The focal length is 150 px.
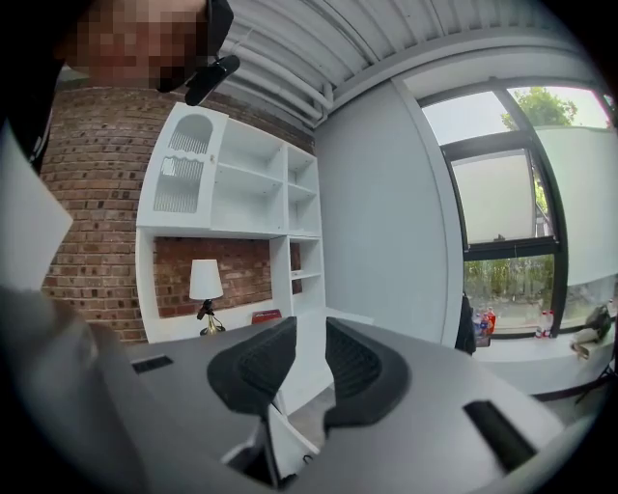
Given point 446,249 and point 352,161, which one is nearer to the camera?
point 446,249

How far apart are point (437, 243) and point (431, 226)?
118 millimetres

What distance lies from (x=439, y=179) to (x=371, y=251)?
69.4 cm

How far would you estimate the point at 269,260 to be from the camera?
107.9cm

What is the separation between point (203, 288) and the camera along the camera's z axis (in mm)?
534

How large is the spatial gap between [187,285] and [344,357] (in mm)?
966

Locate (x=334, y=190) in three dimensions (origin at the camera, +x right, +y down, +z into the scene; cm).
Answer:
(21.5, -53.3, 130.9)

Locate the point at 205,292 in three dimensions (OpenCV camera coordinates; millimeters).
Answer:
(-460, 198, 532)

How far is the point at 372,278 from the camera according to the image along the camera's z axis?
1.047 m

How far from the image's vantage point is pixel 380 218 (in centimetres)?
100.9

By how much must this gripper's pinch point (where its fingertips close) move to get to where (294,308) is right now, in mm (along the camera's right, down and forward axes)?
(-111, 379, 869)

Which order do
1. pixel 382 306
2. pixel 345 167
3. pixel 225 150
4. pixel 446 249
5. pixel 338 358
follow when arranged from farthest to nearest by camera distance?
pixel 345 167
pixel 382 306
pixel 225 150
pixel 446 249
pixel 338 358

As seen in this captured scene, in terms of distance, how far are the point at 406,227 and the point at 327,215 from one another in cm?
70.1

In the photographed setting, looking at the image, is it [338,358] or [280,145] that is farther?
[280,145]

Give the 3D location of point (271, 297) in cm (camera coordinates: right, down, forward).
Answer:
(-30.5, 38.8, 105.8)

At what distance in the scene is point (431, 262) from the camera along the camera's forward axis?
2.517 ft

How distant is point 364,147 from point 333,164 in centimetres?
34.4

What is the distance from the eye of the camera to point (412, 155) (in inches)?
32.18

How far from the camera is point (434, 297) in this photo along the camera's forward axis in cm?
73.9

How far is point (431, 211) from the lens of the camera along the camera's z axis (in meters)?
0.767

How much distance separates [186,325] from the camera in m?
0.576

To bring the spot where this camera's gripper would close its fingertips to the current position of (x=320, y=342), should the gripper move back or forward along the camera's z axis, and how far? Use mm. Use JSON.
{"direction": "forward", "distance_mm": 478}

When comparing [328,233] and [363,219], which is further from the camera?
[328,233]

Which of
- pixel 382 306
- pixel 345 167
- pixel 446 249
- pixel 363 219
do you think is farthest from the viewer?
pixel 345 167

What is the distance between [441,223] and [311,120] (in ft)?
5.203

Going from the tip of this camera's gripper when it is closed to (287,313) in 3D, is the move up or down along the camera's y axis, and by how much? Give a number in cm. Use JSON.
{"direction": "down", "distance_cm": 35.2}

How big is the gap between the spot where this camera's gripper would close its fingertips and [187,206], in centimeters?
66.1
